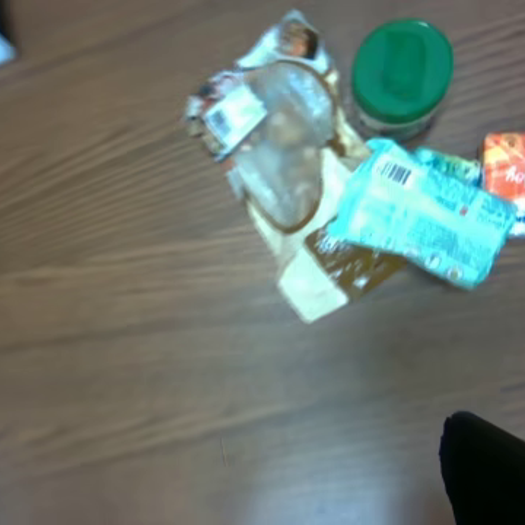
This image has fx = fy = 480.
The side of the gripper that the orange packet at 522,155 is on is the right.
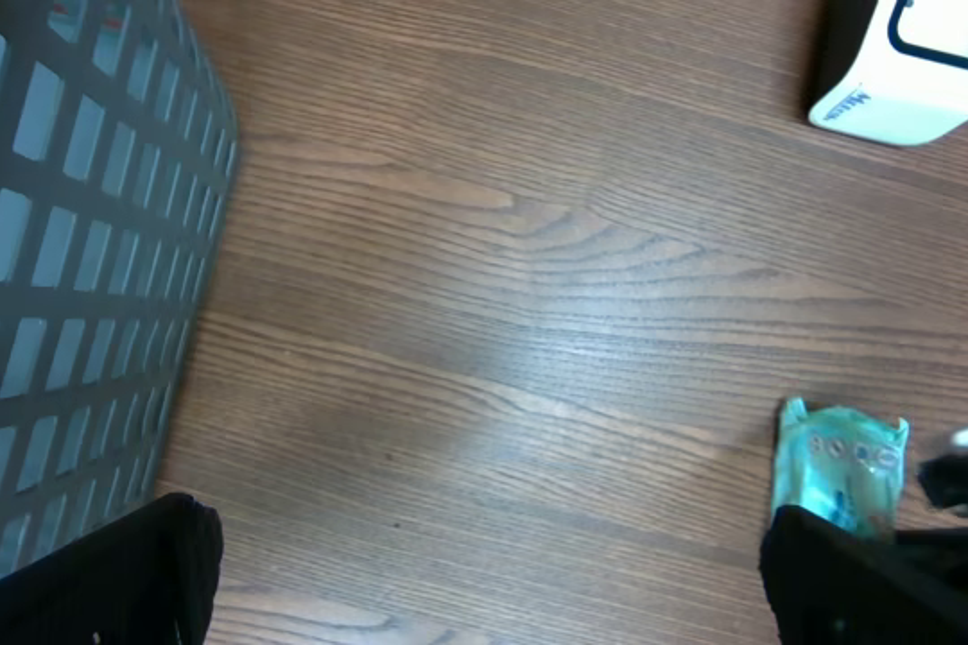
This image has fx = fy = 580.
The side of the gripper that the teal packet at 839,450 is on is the right.
